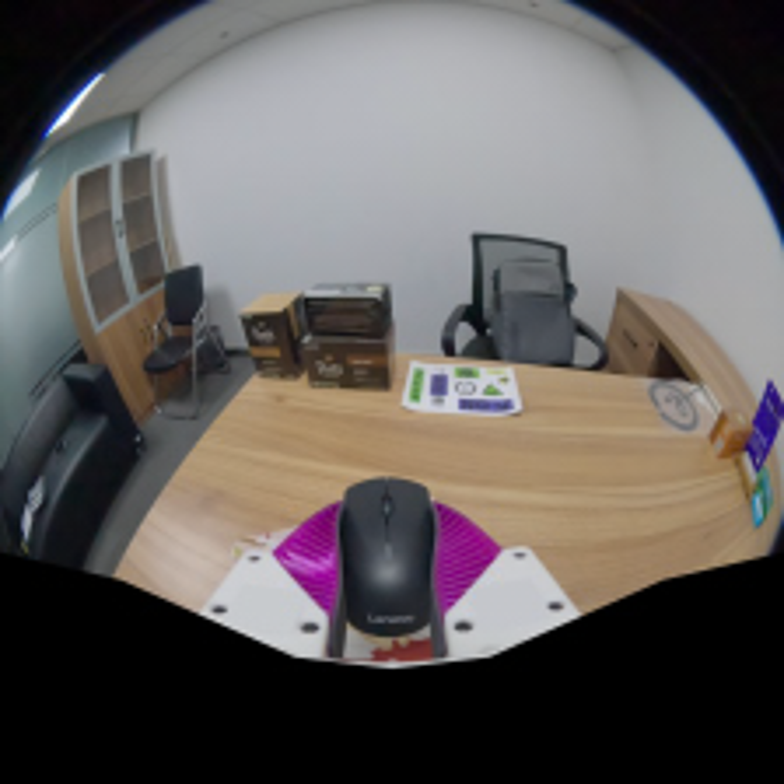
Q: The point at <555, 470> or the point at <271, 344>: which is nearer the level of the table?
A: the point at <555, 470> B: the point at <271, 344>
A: A
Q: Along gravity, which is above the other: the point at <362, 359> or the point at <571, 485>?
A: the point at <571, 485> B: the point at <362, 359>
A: B
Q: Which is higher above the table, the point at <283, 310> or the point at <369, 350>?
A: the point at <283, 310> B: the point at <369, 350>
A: A
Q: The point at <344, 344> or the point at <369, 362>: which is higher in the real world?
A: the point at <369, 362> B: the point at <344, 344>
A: B
